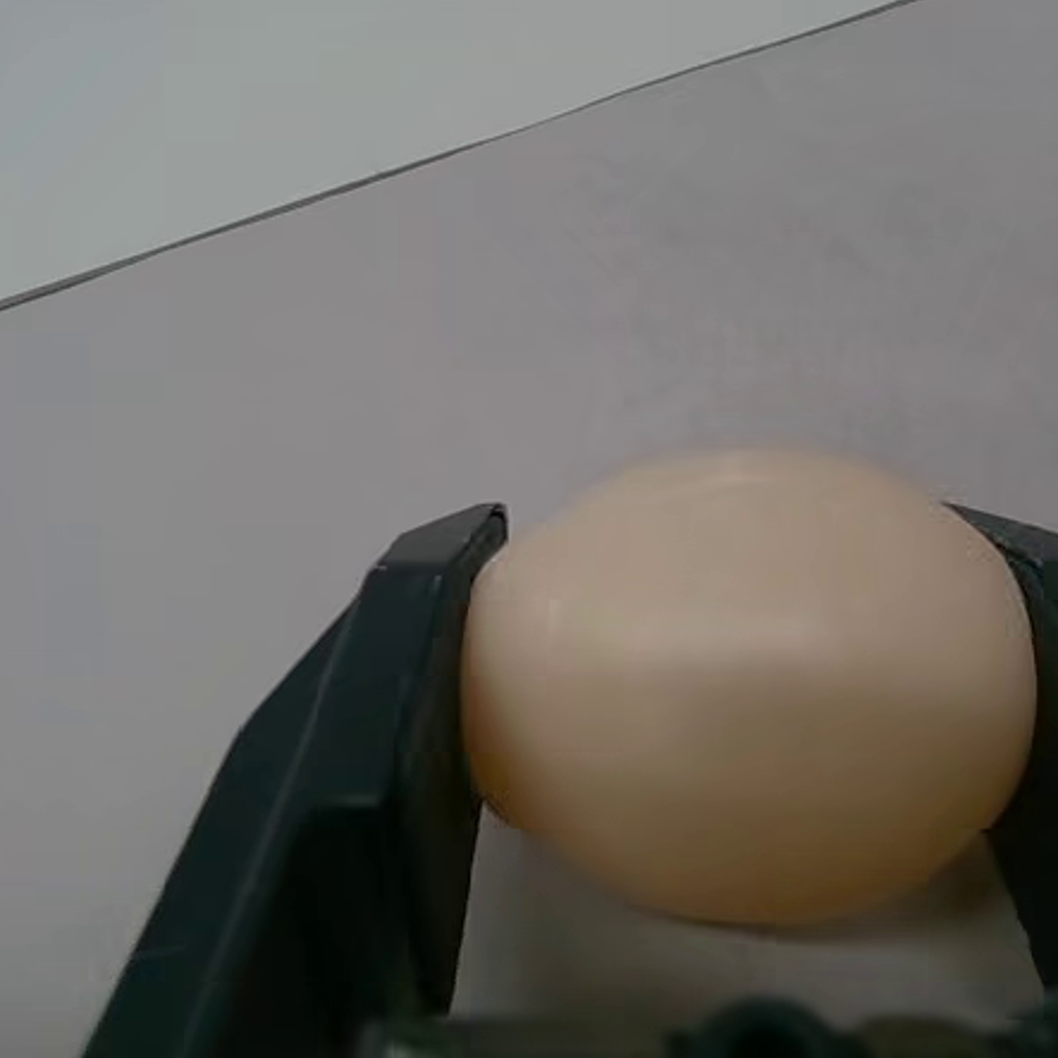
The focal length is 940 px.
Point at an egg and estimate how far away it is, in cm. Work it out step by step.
Pixel: (748, 693)
Endpoints: (462, 689), (1035, 689)
Size in the image = 1035 - 462 = 573 px
Physical size ≈ 4.5 cm
Distance from the camera = focal length × physical size / size in the image = 940 × 4.5 / 573 = 7.4 cm
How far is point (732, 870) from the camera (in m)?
0.070
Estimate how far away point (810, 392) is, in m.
0.122
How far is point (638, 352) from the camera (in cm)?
13.1
